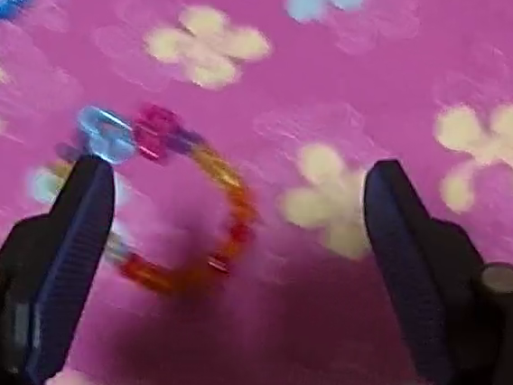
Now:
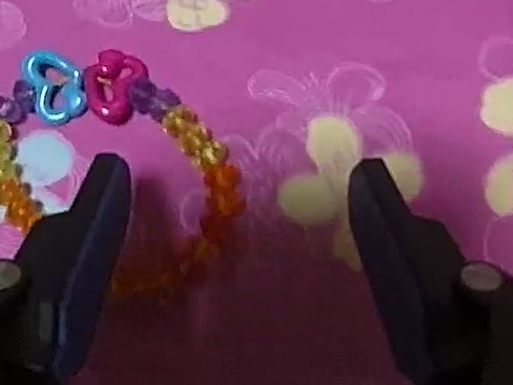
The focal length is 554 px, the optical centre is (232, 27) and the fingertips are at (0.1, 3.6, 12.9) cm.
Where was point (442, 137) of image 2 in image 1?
[406, 155]
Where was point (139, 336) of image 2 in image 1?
[183, 317]
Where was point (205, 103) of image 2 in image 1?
[224, 141]
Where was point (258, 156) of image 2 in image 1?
[265, 177]
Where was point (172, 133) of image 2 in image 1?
[200, 164]
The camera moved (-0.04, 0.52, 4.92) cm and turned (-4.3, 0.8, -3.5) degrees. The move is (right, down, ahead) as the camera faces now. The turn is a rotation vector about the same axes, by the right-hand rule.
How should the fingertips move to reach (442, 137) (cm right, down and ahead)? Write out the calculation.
In image 1: (406, 155)
Lens distortion: large, but it has little effect on this depth
With the camera's turn undone = (406, 155) rotated by (4.3, -0.8, 3.5) degrees = (388, 121)
Parallax in x = 388 - 442 = -54 px
Pixels from centre = 388 - 232 = 156 px
Depth = (focal length * move right - pixels from centre * move ahead) / parallax = (554 * (-0.04) - 156 * 4.92) / (-54) = (-22.16 - 767.52) / (-54) = -789.68 / (-54) = 14.6 cm
Right of the camera ~ 5.9 cm
Down from the camera ~ 3.1 cm
From the fingertips = (right, down, depth) - fingertips = (5.9, 3.1, 14.6) - (0.1, 3.6, 12.9) = (5.8, -0.5, 1.7) cm
Between the fingers? no
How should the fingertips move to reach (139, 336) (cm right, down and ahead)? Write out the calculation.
In image 1: (183, 317)
Lens distortion: large, but it has little effect on this depth
With the camera's turn undone = (183, 317) rotated by (4.3, -0.8, 3.5) degrees = (161, 263)
Parallax in y = 263 - 336 = -73 px
Pixels from centre = 263 - 27 = 236 px
Depth = (focal length * move down - pixels from centre * move ahead) / parallax = (554 * 0.52 - 236 * 4.92) / (-73) = (288.08 - 1161.12) / (-73) = -873.04 / (-73) = 12.0 cm
Right of the camera ~ -2.3 cm
Down from the camera ~ 7.6 cm
From the fingertips = (right, down, depth) - fingertips = (-2.3, 7.6, 12.0) - (0.1, 3.6, 12.9) = (-2.4, 4.0, -0.9) cm
Between the fingers? no
